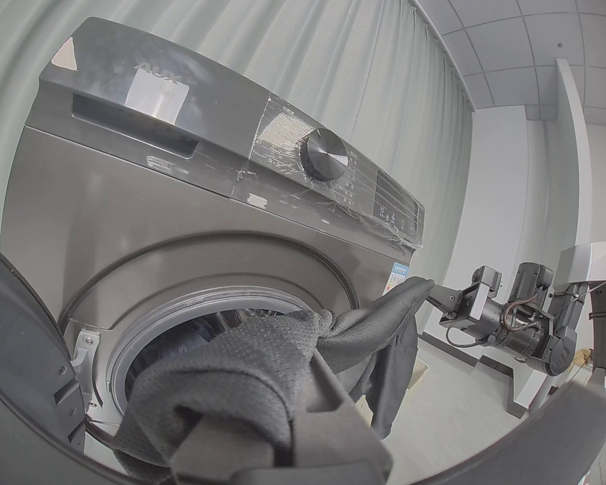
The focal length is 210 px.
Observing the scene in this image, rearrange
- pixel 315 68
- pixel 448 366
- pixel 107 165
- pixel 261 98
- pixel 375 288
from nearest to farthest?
pixel 107 165
pixel 261 98
pixel 375 288
pixel 315 68
pixel 448 366

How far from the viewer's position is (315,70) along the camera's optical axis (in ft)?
2.48

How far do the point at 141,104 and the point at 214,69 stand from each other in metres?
0.08

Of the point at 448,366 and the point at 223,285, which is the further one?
the point at 448,366

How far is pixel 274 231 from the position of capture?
0.22m

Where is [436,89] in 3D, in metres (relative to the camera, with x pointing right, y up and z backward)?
(1.200, 1.265, -1.382)

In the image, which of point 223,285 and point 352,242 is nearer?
point 223,285

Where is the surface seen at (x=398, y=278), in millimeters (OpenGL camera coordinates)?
(187, -72, -397)

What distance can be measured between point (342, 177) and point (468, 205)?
8.315 feet

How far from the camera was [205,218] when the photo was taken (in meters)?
0.18

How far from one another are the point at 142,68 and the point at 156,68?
12mm

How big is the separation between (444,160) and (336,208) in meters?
1.90

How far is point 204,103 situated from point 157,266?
158 millimetres

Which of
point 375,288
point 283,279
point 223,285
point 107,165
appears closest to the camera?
point 107,165

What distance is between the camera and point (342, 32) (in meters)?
0.78

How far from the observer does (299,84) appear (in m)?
0.73

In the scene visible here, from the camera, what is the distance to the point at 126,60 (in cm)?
9.9

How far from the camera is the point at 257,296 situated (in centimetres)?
23.6

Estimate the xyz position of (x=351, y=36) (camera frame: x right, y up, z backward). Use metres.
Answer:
(0.306, 1.098, -0.820)

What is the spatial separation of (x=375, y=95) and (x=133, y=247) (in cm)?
128.4

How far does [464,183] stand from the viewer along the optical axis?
1972mm

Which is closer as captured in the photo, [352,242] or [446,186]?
[352,242]

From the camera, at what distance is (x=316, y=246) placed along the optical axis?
260mm
